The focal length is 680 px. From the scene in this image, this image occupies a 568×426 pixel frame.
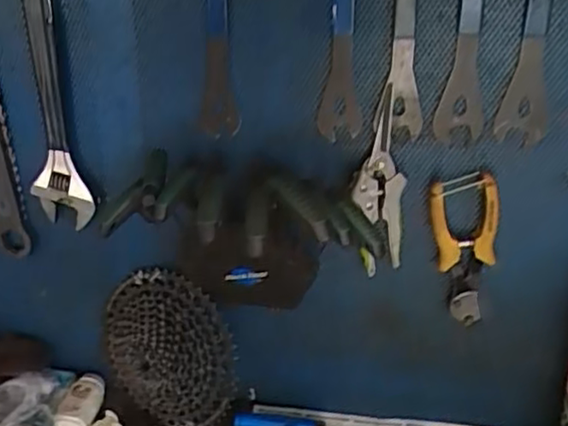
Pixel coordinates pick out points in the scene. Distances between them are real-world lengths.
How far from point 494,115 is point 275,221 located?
22.4 cm

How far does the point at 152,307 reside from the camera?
79.1 centimetres

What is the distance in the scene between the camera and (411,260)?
0.727 m

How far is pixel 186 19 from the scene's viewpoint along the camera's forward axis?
0.723 m

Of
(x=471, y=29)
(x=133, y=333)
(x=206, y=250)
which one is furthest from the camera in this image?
(x=133, y=333)

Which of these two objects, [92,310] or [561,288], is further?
[92,310]

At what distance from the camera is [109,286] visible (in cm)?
82.1

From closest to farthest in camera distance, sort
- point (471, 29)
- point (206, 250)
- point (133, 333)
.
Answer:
point (471, 29), point (206, 250), point (133, 333)

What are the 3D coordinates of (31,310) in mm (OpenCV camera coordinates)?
(-326, 127, 850)

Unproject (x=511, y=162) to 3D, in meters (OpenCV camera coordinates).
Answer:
(0.213, -0.048, 0.677)

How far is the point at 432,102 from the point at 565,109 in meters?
0.113

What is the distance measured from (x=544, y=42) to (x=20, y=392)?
69.8cm

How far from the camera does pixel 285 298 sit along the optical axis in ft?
2.494

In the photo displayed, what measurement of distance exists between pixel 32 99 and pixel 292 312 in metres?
0.370

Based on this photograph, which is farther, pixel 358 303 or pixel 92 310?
pixel 92 310

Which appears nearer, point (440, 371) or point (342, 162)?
point (342, 162)

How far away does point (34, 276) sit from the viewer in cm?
82.8

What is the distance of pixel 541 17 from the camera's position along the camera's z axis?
0.620m

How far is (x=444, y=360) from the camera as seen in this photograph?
791mm

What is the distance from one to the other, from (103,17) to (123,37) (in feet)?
0.117

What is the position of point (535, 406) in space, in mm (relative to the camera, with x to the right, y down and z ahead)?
(274, 213, 793)

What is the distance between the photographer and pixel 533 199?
0.684m

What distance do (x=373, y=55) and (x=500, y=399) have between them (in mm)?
418
